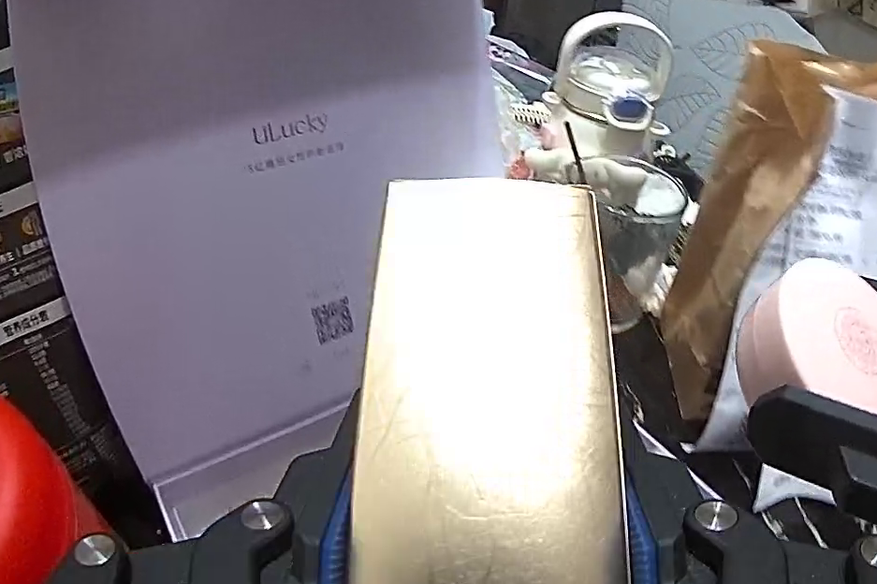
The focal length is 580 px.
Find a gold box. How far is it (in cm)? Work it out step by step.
Location: (485, 446)
Edge pixels: (354, 439), (620, 446)
Size in the image = sqrt((620 - 354)**2 + (446 - 439)**2) = 266 px
Physical size ~ 4.4 cm
Depth = focal length * physical size / size in the image = 580 * 4.4 / 266 = 9.6 cm
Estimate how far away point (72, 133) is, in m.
0.176
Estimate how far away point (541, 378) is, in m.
0.098
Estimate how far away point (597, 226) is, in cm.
11.6
